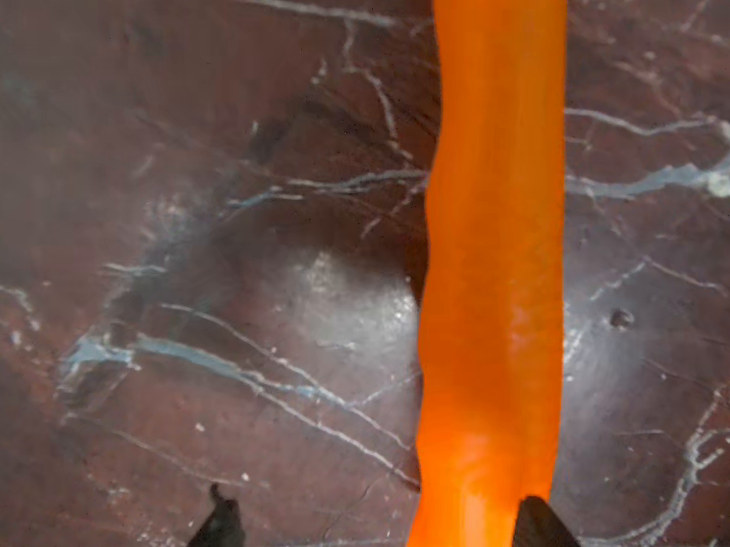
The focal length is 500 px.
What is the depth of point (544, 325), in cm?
8.5
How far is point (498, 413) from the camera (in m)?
0.089
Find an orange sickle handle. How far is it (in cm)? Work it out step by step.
Location: (491, 308)
Edge pixels: (428, 187), (563, 193)
Apparent size = √((563 − 428)² + (193 − 187)²) = 135 px
True size ≈ 2.1 cm
Depth = focal length × true size ÷ apparent size = 500 × 2.1 ÷ 135 = 7.8 cm
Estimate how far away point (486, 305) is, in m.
0.082
